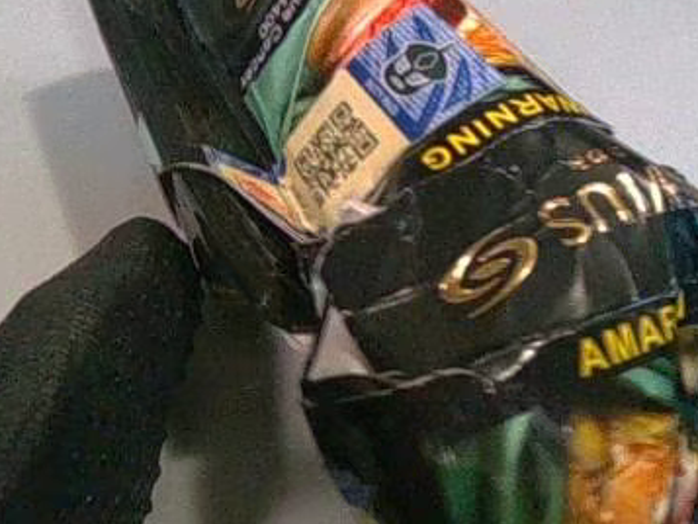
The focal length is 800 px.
Range to the crumpled dark snack wrapper at pixel x=499, y=294? Roughly is fine. -> 7 cm.
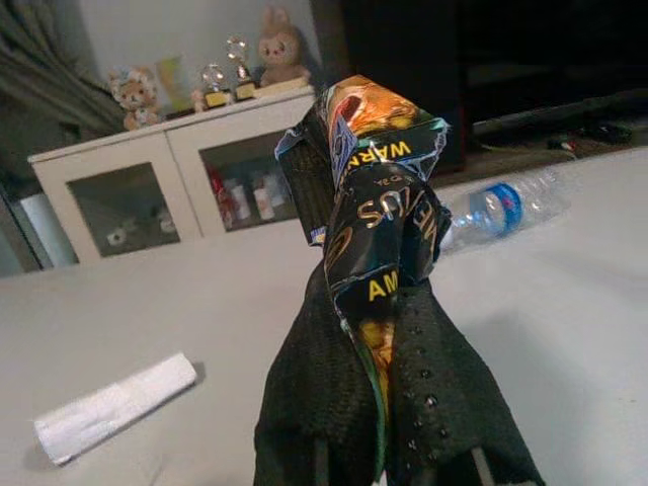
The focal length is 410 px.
Range to the crumpled snack wrapper at pixel x=380, y=219? Roughly is fine. -> 7 cm.
